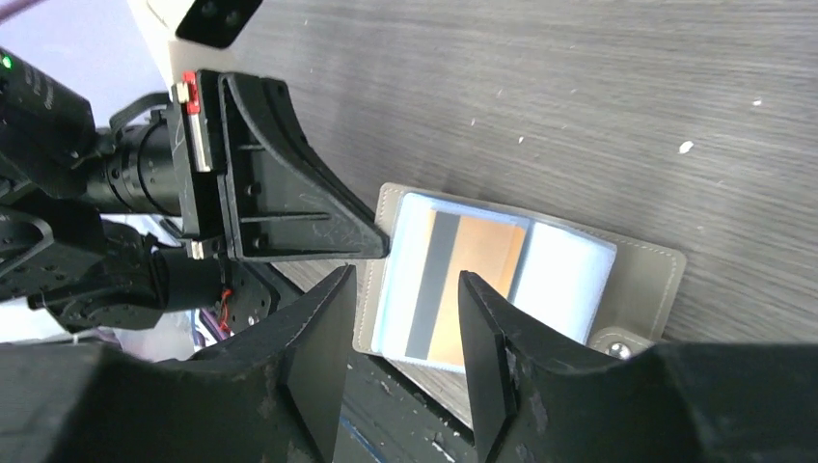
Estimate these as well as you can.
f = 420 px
Q: Is the card holder at (648,264) beyond where the jaws end up after a 10 millimetres advance along their pointing direction? (Y/N)
A: Y
Q: How far should you strafe to line up with the card holder at (648,264) in millimeters?
A: 115 millimetres to the right
